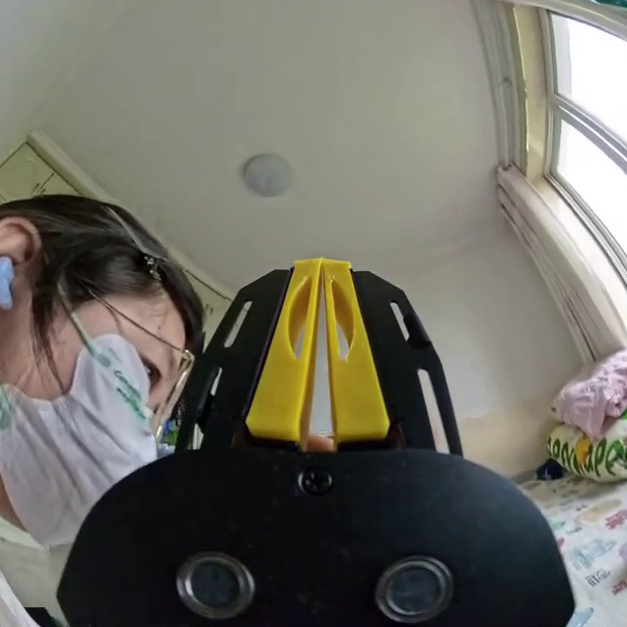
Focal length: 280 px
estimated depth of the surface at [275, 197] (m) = 4.0
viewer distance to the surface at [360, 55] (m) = 2.3
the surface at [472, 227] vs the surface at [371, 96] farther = surface at [472, 227]
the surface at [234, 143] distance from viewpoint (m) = 3.2
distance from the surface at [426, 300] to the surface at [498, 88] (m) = 3.6
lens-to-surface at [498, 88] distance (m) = 2.4
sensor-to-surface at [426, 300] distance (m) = 4.8
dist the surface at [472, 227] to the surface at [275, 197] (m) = 3.6
